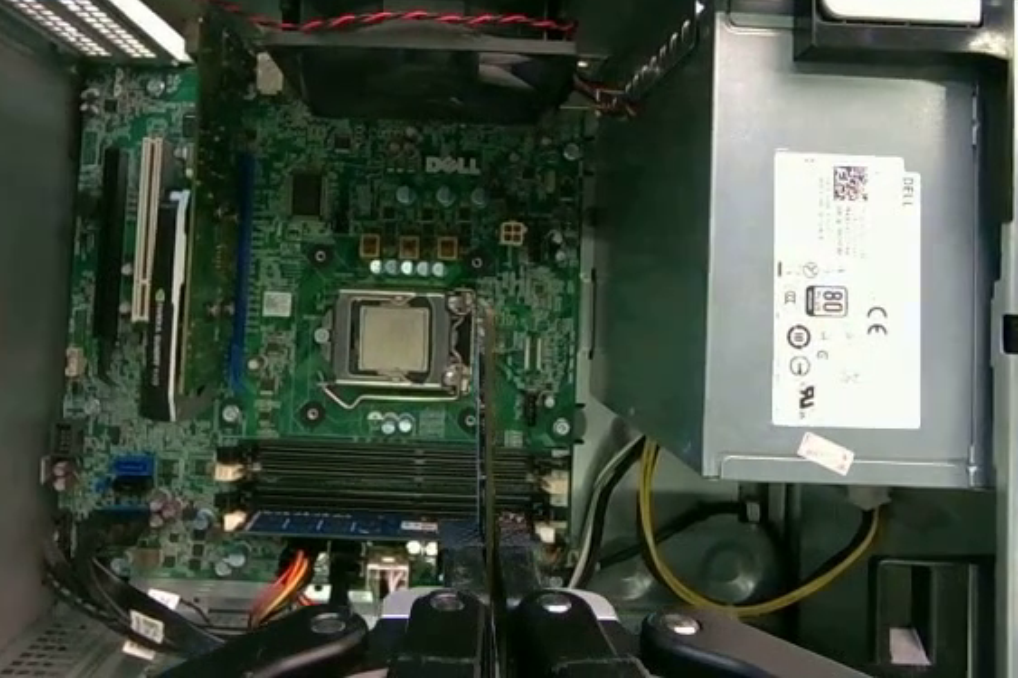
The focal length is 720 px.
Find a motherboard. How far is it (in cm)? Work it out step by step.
Pixel: (286, 369)
Endpoints: (72, 293), (588, 343)
Size in the image = √((588 − 72)² + (343 − 293)²) = 518 px
Physical size ≈ 24.9 cm
Depth = focal length × physical size ÷ size in the image = 720 × 24.9 ÷ 518 = 34.6 cm
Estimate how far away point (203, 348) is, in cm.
28.9
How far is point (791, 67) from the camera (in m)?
0.206
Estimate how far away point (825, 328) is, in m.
0.203
